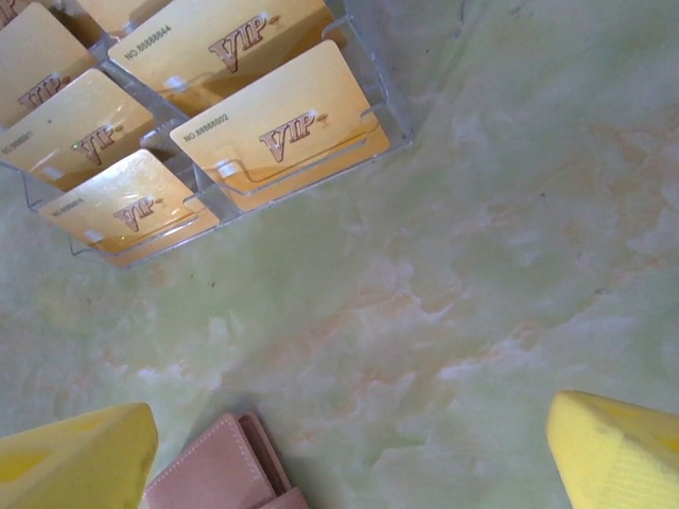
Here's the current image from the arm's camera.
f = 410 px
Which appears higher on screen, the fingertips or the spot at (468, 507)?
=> The fingertips.
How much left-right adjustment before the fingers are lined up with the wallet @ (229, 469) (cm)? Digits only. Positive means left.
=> 5.4
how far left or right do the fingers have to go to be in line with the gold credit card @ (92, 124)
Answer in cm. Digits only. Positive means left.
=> 12.1
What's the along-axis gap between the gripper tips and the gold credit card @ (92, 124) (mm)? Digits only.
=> 135
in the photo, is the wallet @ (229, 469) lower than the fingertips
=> Yes.
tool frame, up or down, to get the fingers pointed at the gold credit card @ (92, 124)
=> up
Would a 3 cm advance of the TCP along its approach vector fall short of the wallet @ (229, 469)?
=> Yes.
